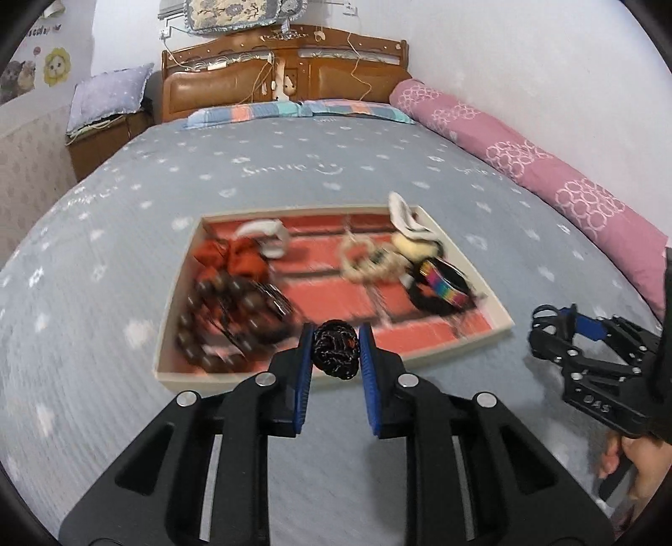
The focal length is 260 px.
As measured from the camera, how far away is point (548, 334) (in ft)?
0.483

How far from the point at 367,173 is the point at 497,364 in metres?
0.488

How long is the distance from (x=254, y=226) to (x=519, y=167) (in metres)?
0.890

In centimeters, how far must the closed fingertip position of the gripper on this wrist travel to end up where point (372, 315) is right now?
13.6

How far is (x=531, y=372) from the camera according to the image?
20.5 cm

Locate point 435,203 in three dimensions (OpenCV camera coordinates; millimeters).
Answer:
(195, -125, 474)

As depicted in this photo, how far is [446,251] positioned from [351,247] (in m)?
0.136

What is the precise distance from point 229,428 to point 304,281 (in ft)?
0.782

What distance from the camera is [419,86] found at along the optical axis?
130.8cm

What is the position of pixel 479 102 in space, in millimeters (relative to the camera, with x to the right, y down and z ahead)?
(756, -874, 1011)

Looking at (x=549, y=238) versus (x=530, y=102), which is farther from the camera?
(x=530, y=102)

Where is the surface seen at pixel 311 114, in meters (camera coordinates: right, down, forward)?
(-0.129, -0.806, 1.200)

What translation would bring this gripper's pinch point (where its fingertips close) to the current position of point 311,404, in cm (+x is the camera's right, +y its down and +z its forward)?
(-1.9, 7.4, 5.6)

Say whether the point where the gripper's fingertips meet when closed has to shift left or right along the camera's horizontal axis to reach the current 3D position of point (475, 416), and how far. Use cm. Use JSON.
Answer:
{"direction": "right", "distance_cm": 3.9}

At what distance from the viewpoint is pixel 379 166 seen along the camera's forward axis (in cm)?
62.5

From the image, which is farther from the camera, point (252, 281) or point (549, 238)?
point (549, 238)

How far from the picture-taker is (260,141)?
0.770 metres

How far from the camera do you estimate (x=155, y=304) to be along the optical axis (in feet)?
0.796

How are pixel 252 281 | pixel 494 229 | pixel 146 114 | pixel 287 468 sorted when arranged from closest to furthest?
pixel 287 468
pixel 252 281
pixel 494 229
pixel 146 114

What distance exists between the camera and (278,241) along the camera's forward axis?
29.8 centimetres

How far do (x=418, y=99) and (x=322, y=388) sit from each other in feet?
5.316

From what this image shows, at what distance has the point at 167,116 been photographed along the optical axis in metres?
1.239

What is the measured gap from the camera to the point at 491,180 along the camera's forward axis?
664mm

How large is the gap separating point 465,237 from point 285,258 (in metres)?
0.286

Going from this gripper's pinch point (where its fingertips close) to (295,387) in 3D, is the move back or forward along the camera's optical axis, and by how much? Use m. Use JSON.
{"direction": "back", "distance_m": 0.057}

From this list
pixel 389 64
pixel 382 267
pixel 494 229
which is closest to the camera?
pixel 382 267

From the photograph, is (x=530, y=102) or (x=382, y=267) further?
(x=530, y=102)
